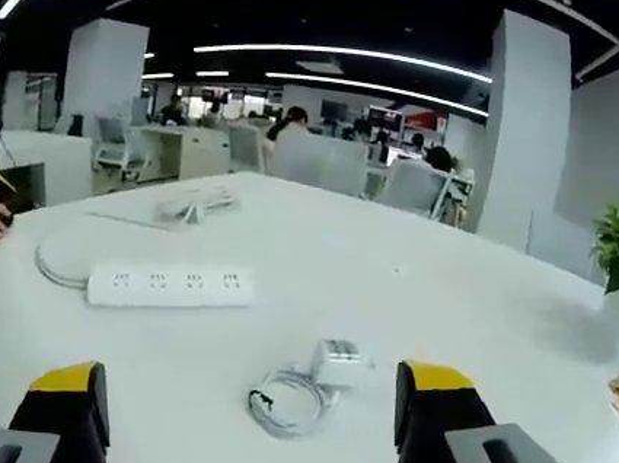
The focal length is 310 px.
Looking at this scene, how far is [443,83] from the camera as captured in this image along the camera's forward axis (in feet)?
14.312

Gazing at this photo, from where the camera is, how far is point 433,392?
8.2cm

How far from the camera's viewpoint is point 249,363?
27.7 centimetres

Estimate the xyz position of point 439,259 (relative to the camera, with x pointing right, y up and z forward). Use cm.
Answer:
(30.5, -6.4, 67.2)

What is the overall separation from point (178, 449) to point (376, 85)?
5396mm

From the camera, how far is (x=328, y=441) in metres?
0.207

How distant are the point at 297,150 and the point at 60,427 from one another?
4.632 feet

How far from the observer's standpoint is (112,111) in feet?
12.297

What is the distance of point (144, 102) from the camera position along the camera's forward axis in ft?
11.928

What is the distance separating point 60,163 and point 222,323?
2.141 m

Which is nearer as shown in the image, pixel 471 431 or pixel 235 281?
pixel 471 431

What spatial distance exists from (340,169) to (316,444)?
47.57 inches

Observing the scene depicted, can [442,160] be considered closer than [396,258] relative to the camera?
No

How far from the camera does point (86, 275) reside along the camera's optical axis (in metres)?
0.334

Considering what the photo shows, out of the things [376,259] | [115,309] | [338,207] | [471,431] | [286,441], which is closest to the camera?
[471,431]

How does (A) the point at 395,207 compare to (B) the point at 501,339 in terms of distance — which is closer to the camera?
(B) the point at 501,339

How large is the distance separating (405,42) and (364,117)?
60.23 inches

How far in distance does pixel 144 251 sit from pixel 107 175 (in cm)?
301.8

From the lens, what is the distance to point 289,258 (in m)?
0.527

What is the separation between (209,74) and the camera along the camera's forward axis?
477.8 centimetres

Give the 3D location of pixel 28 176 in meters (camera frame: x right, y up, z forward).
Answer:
(-1.804, 0.380, 1.359)

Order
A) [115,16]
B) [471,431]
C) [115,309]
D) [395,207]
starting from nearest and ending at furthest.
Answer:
[471,431] → [115,309] → [395,207] → [115,16]

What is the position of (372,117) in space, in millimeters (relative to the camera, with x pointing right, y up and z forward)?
(1118, 1918, 4920)
